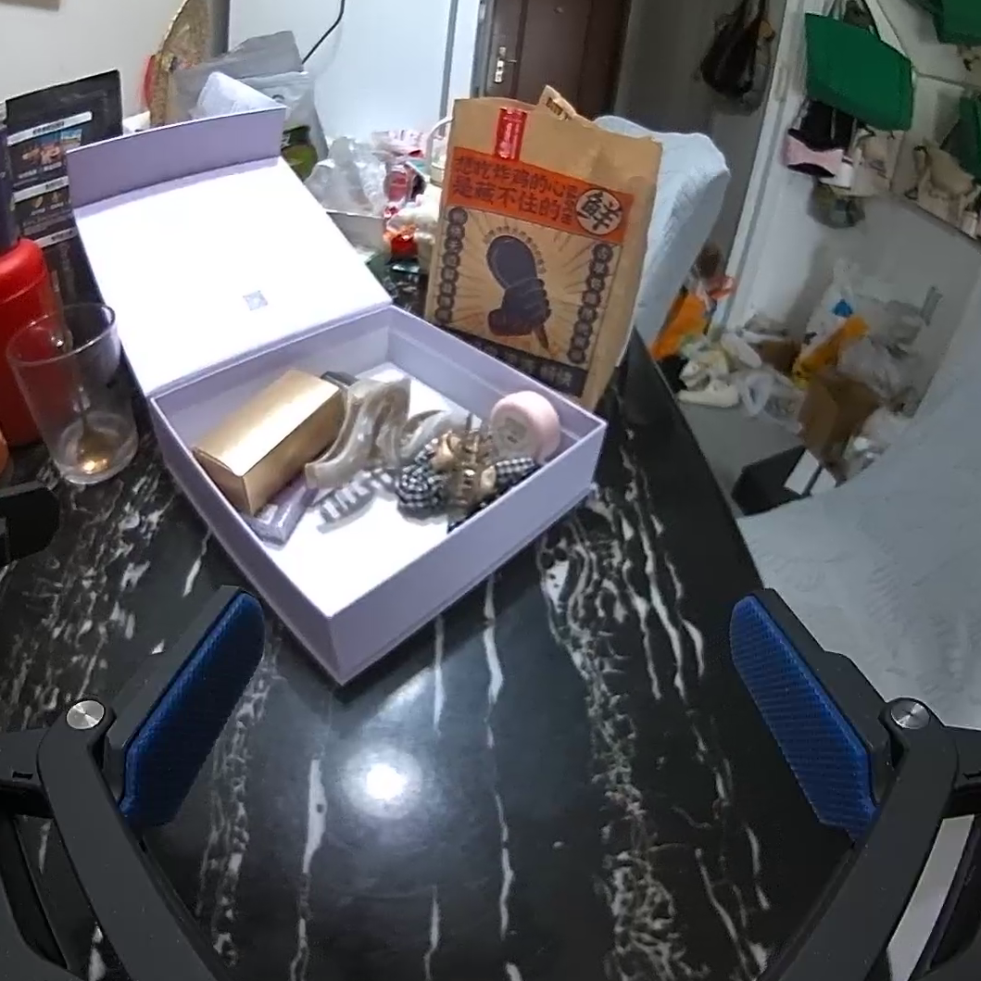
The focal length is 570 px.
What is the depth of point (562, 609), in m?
0.318
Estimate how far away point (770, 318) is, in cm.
207.7
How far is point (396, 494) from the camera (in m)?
0.358
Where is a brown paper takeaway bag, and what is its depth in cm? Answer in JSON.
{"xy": [547, 198], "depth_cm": 38.2}
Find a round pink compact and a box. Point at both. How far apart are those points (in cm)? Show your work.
Round pink compact: at (521, 420), depth ≈ 38.7 cm
Box: at (229, 282), depth ≈ 40.8 cm
Gap in the image plane ≈ 25.5 cm
Depth gap = 40.8 - 38.7 = 2.1 cm
Distance = √(gap in the image plane² + depth gap²) = √(25.5² + 2.1²) = 25.6 cm
